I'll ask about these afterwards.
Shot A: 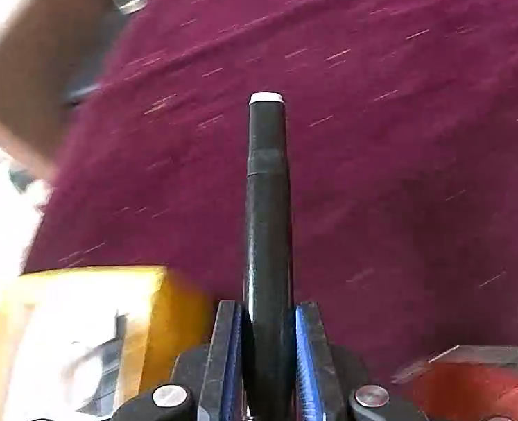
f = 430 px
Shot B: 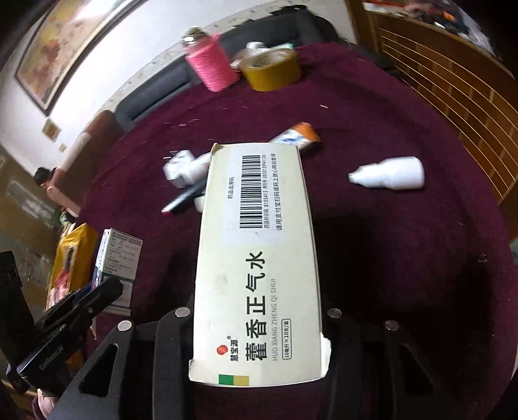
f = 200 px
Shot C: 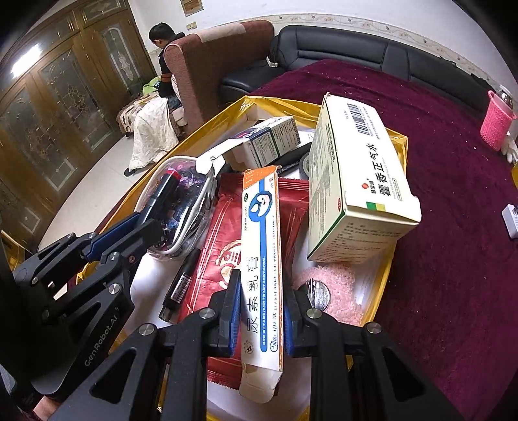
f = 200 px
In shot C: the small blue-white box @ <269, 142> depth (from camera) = 18.1 cm
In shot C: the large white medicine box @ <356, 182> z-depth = 7.6 cm
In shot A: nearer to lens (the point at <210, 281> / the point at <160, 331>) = the point at <160, 331>
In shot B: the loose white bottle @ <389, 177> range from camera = 13.1 cm
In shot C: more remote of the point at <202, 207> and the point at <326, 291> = the point at <202, 207>
